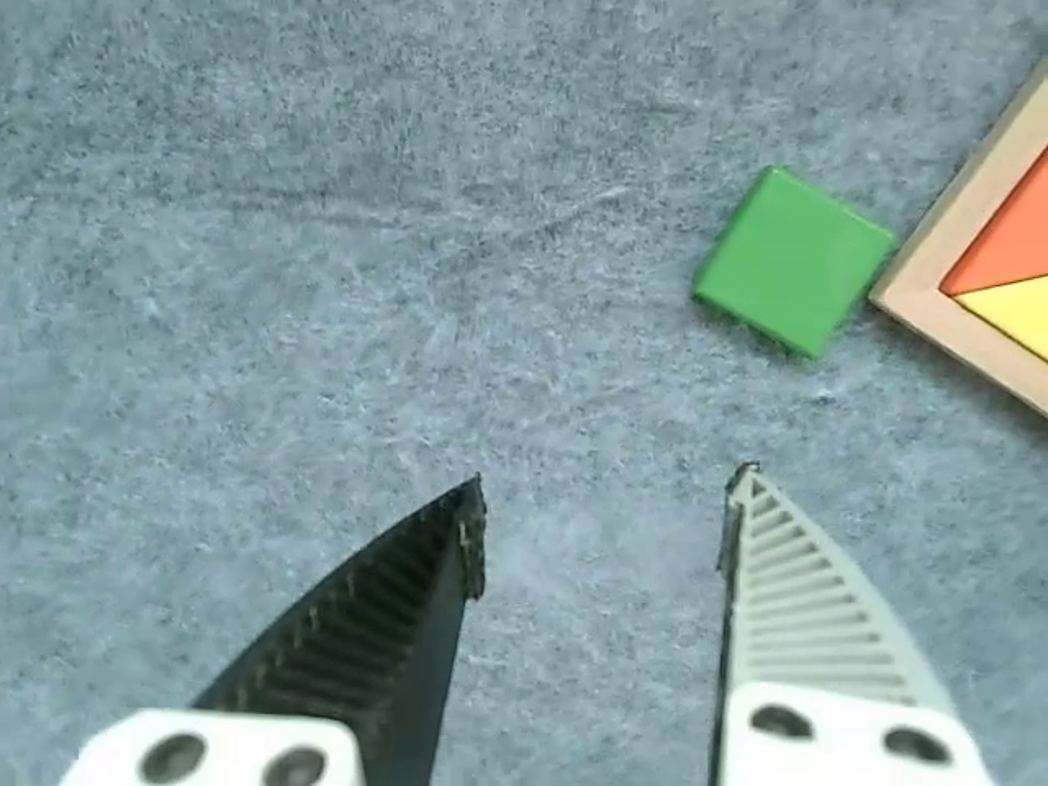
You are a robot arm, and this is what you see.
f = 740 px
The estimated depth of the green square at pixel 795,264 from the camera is 0.177 m.
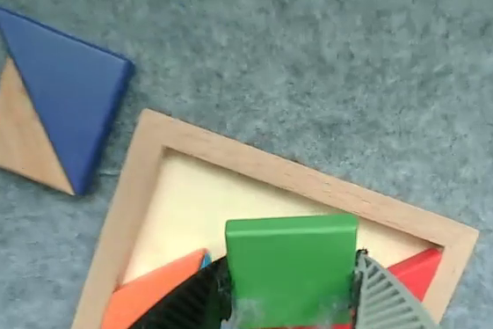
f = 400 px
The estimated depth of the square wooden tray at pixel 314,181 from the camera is 0.132 m.
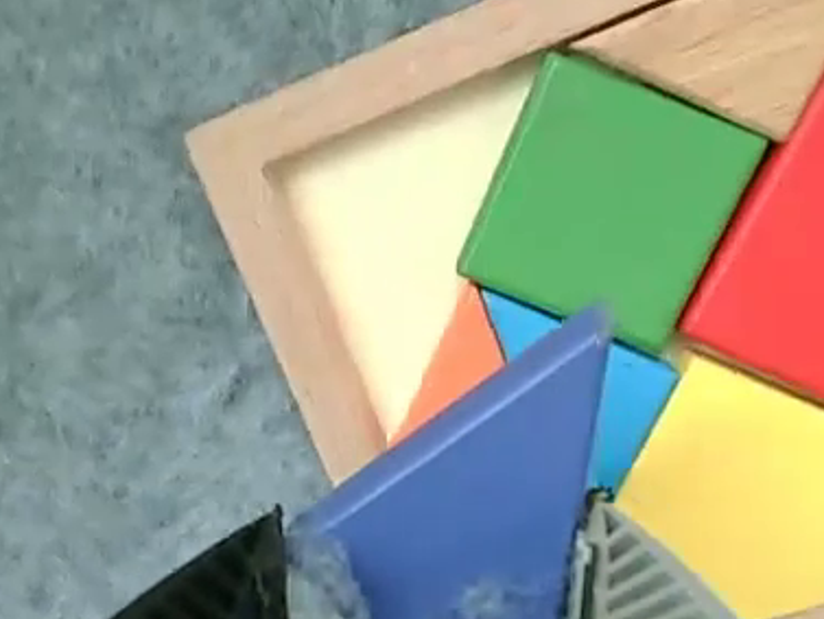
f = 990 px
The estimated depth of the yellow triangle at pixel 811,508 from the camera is 0.161 m.
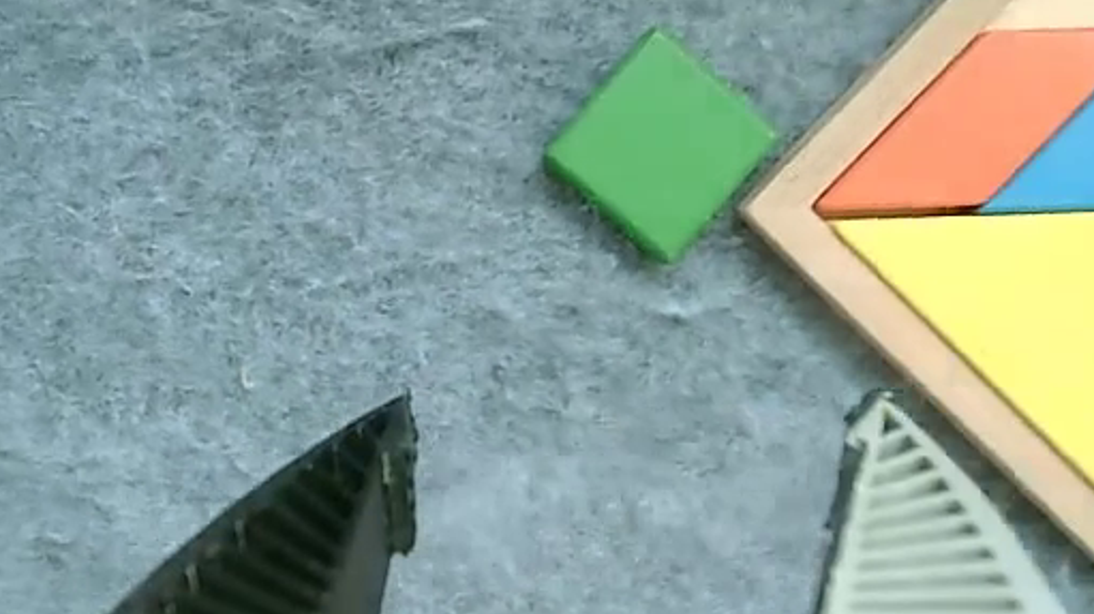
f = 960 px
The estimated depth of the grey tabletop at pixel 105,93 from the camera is 0.209 m.
